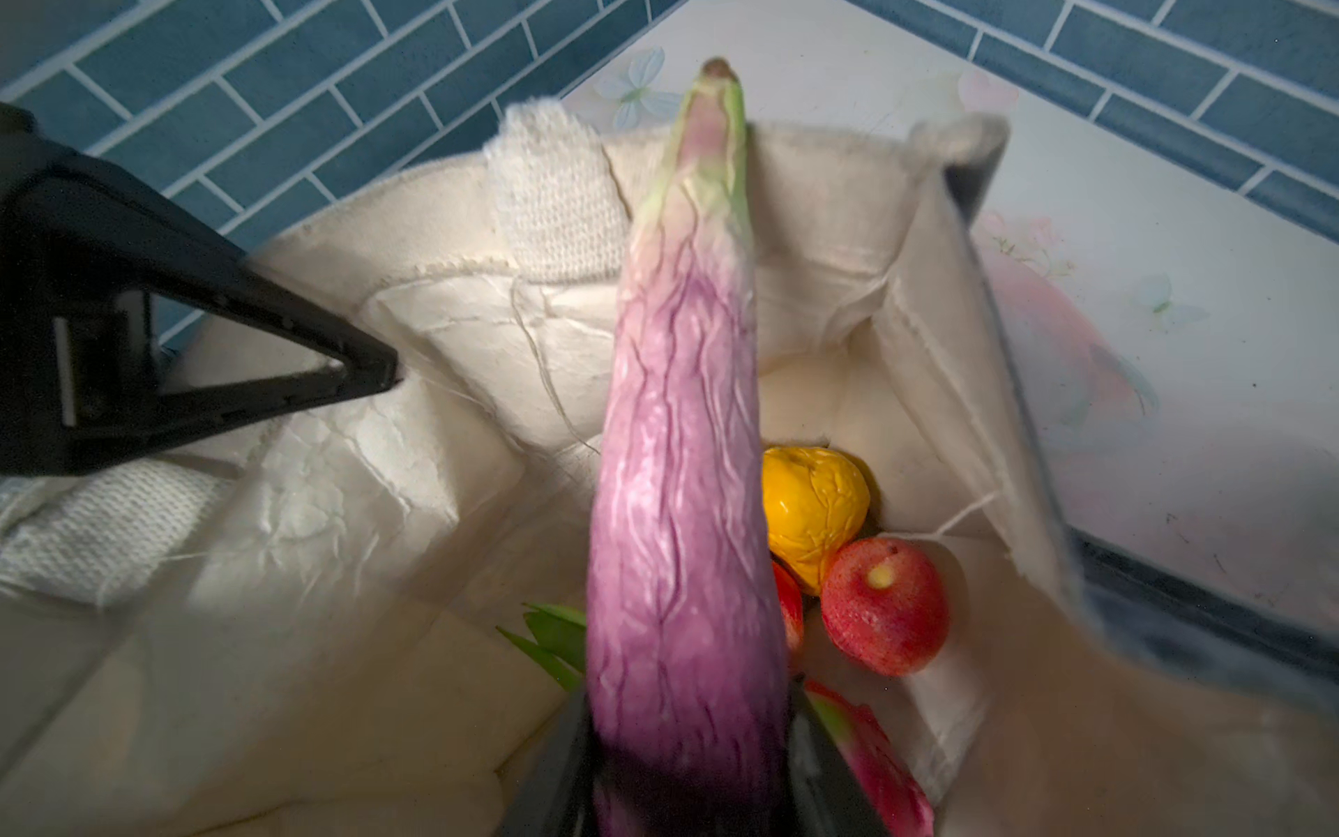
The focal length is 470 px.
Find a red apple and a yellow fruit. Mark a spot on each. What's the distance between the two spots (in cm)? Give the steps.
Red apple: pixel (886, 605), depth ~ 22.1 cm
Yellow fruit: pixel (816, 492), depth ~ 24.2 cm
Offset in the image plane ~ 5.4 cm
Depth offset = 24.2 - 22.1 = 2.1 cm
Total distance = sqrt(offset in the image plane**2 + depth offset**2) = sqrt(5.4**2 + 2.1**2) = 5.8 cm
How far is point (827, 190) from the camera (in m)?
0.09
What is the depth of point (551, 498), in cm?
25.3
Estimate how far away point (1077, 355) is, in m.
0.33
